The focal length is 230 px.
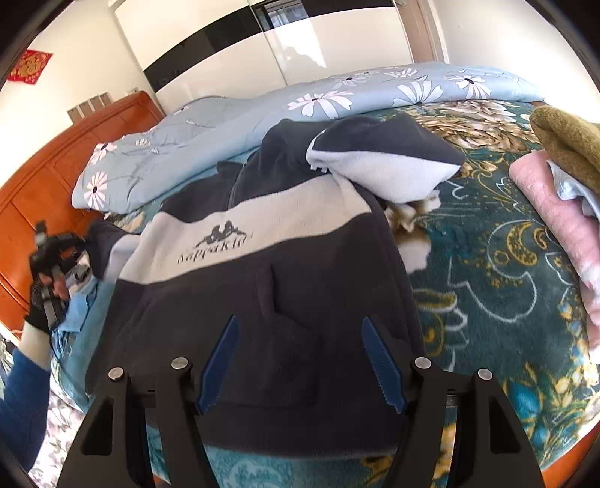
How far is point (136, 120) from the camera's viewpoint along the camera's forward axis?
107.0 cm

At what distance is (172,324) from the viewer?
213mm

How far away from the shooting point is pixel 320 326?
0.522 feet

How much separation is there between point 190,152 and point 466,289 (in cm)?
81.0

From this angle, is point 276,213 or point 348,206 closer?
point 348,206

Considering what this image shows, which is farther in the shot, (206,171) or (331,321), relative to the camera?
(206,171)

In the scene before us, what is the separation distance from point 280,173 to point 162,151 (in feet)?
2.700

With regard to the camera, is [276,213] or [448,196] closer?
[448,196]

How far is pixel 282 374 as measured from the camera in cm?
14.5

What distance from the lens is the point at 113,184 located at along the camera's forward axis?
26.45 inches

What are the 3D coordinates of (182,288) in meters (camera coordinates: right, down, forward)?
(-0.134, 0.036, 0.243)

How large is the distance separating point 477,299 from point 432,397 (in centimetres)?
12.8

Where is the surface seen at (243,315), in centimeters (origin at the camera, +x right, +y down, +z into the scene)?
(-4.6, 4.9, 19.0)

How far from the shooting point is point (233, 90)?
1.401 m

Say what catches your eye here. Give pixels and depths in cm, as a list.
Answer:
- floral bed blanket (488, 263): 14.8 cm

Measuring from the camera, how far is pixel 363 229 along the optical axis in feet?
0.645

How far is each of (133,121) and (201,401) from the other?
173.8 centimetres

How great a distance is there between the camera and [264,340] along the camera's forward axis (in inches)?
6.57
